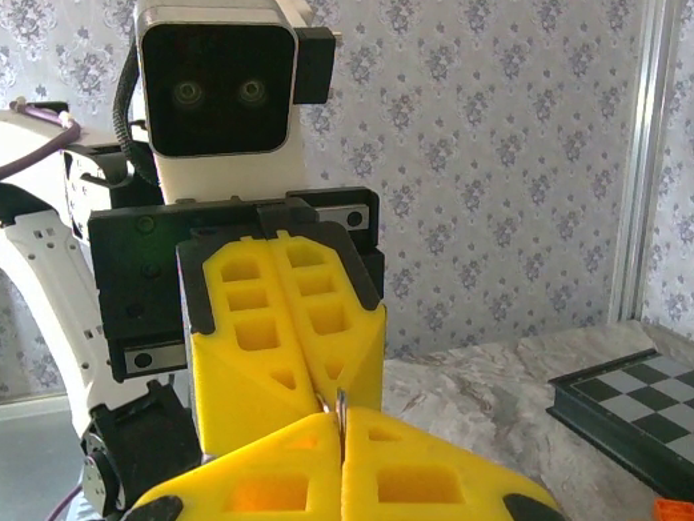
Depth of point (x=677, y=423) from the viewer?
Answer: about 550 millimetres
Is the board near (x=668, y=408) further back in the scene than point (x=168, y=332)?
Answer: yes
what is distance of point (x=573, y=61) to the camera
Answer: about 780 millimetres
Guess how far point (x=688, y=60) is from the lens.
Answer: about 768 millimetres
